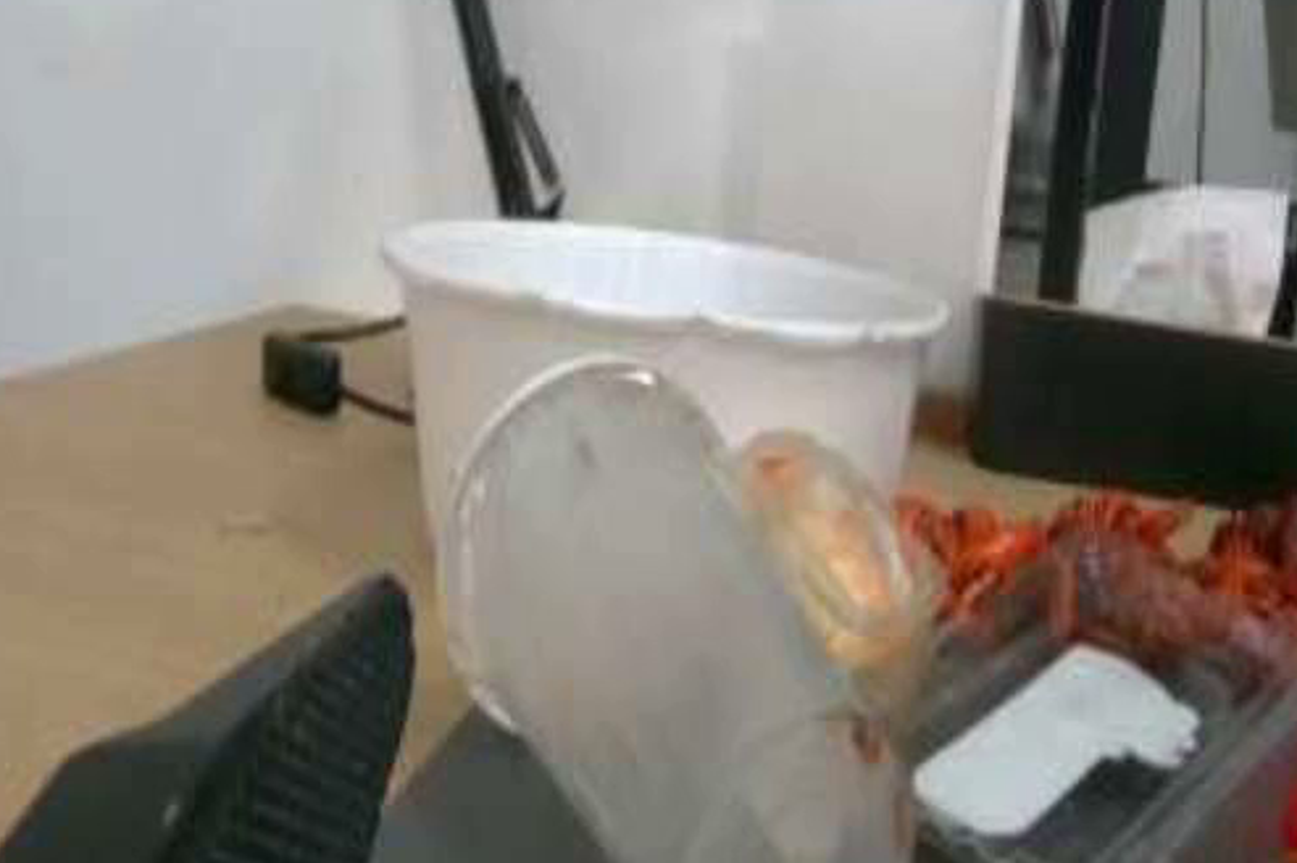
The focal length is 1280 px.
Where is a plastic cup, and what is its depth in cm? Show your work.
Position in the image: (637, 635)
Endpoints: (546, 766), (809, 621)
Apparent size = √((809 - 546)² + (766 - 621)²) = 300 px
Physical size ≈ 6.5 cm
Depth = focal length · physical size / apparent size = 1280 · 6.5 / 300 = 27.7 cm
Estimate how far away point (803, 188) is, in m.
0.814
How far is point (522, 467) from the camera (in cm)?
32.5
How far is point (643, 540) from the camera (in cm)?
29.5
